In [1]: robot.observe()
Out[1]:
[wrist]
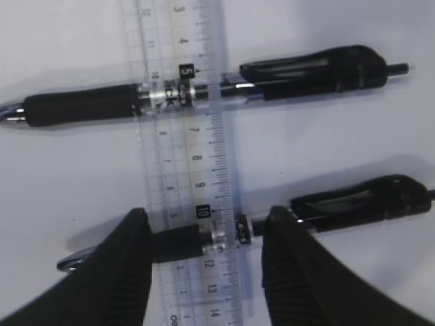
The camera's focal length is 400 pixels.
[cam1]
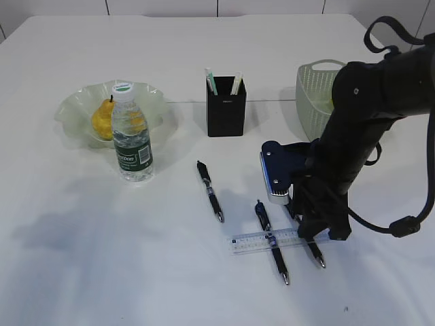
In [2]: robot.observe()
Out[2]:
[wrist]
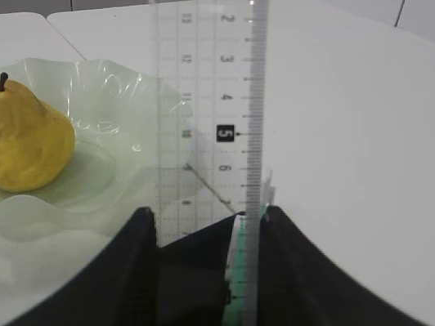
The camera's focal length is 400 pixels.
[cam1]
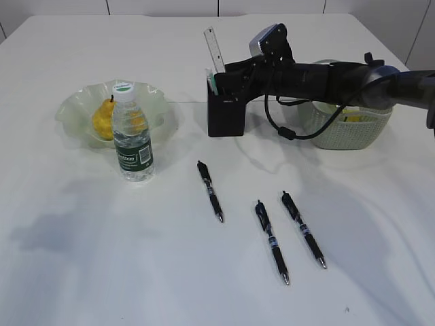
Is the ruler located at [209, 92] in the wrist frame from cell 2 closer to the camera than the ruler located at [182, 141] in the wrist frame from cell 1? Yes.
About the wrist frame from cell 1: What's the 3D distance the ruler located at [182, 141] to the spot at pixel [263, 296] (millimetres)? 74 millimetres.
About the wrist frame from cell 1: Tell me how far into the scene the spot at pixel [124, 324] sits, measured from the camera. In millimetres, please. 88 millimetres.
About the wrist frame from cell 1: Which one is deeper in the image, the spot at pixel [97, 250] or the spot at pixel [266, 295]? The spot at pixel [266, 295].
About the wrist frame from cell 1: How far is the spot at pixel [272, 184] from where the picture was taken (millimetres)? 155 millimetres.
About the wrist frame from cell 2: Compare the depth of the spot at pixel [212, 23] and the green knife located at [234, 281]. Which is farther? The green knife located at [234, 281].
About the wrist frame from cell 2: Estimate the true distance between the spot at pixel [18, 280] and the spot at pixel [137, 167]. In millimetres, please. 127 millimetres.
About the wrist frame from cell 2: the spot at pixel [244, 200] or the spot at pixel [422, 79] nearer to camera The spot at pixel [244, 200].
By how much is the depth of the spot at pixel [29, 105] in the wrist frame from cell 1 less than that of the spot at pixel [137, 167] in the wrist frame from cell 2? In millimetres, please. 214 millimetres.
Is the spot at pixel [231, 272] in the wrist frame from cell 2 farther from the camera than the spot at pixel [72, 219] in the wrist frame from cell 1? No.
